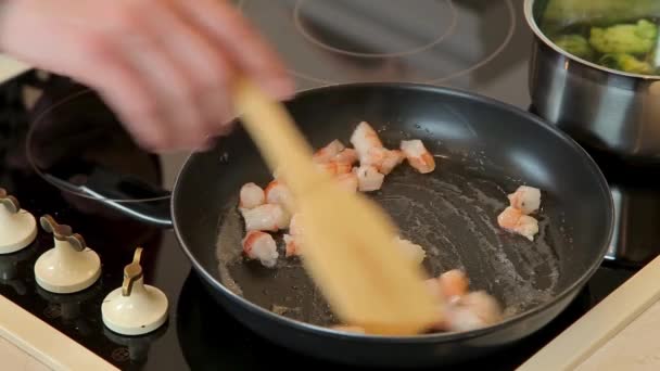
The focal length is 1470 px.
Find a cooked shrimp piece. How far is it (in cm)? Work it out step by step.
Location: (472, 311)
Edges: (445, 318), (498, 305)
Size in the image = √((498 − 445)² + (318 − 305)²) = 55 px
Real size ≈ 3.3 cm
Distance from the camera = focal length × real size / size in the image = 1470 × 3.3 / 55 = 88.2 cm
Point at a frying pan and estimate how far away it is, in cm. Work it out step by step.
Location: (418, 209)
Edges: (123, 209), (609, 205)
Size in the image = √((609 − 123)² + (209 − 205)²) = 486 px
Real size ≈ 32.4 cm
Distance from the camera = focal length × real size / size in the image = 1470 × 32.4 / 486 = 98.0 cm
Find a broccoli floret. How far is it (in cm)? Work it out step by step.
Location: (625, 38)
Edges: (589, 40), (657, 35)
Size in the image = √((657 − 589)² + (40 − 35)²) = 68 px
Real size ≈ 4.9 cm
Distance from the camera = focal length × real size / size in the image = 1470 × 4.9 / 68 = 105.9 cm
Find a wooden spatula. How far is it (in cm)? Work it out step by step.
Location: (340, 232)
Edges: (238, 85), (411, 332)
Size in the image = √((411 − 238)² + (332 − 85)²) = 302 px
Real size ≈ 17.5 cm
Distance from the camera = focal length × real size / size in the image = 1470 × 17.5 / 302 = 85.2 cm
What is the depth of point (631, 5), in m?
1.089
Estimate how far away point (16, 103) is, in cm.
111.7
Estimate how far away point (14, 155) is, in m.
1.057
